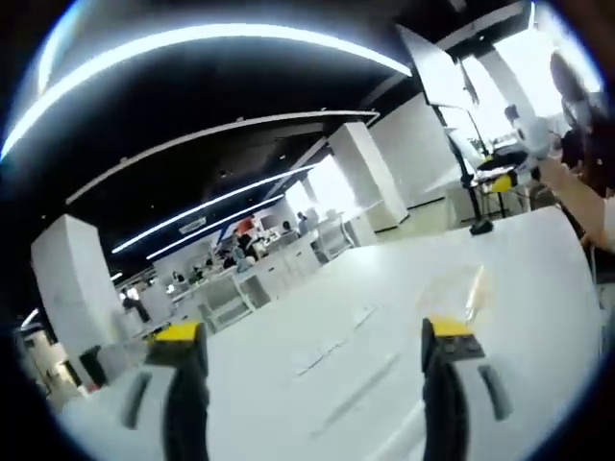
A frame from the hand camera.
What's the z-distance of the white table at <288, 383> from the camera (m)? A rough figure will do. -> 0.34 m or so.
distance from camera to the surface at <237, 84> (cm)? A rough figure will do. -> I'd estimate 194 cm.
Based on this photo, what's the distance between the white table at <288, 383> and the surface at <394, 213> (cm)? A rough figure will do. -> 438 cm or so.
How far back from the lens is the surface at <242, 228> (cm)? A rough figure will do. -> Roughly 513 cm.
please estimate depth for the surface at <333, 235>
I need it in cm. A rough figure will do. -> About 290 cm from the camera.
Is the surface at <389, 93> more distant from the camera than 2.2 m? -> Yes
